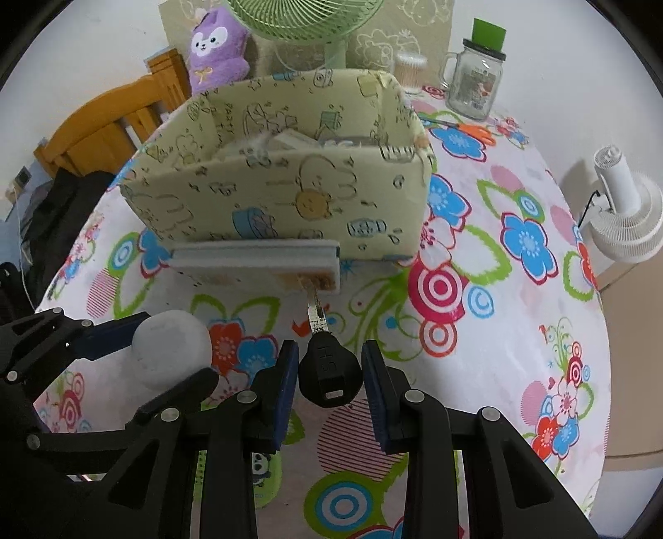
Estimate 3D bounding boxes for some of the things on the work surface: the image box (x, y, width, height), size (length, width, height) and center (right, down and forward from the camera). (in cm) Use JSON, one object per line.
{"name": "cream fabric storage box", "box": [121, 70, 312, 190], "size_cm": [19.7, 16.2, 10.0], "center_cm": [-4.2, -9.5, 19.1]}

